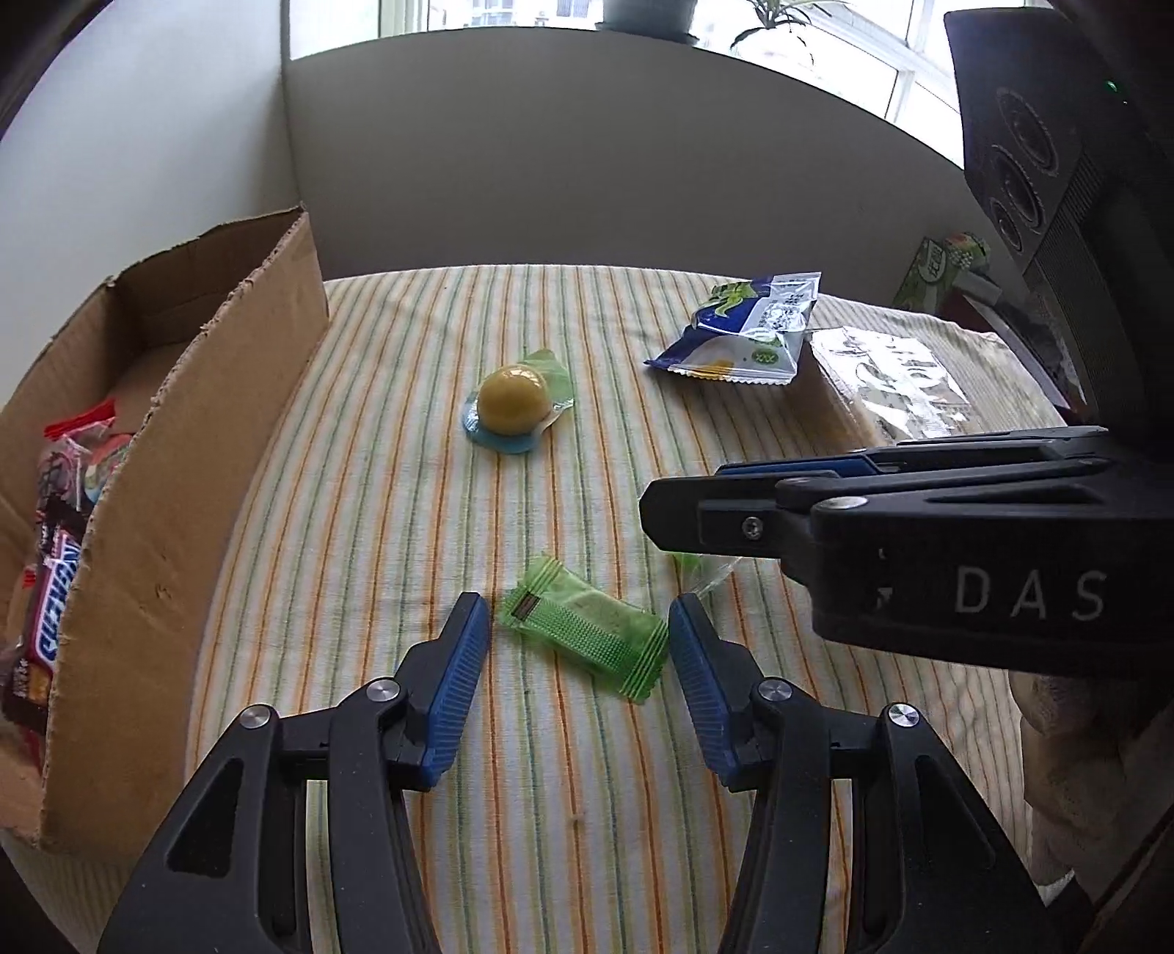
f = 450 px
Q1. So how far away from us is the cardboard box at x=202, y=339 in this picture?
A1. 90 mm.

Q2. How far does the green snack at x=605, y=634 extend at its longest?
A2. 47 mm.

